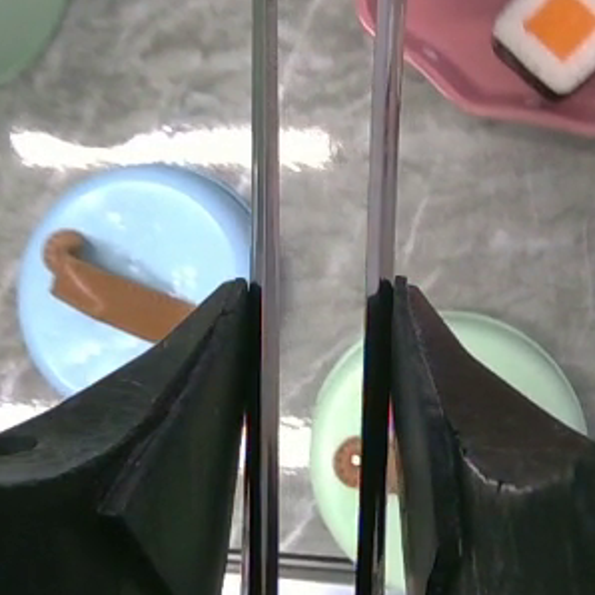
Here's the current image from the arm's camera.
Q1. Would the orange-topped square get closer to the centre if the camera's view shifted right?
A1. yes

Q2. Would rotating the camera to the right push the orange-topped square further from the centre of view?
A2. no

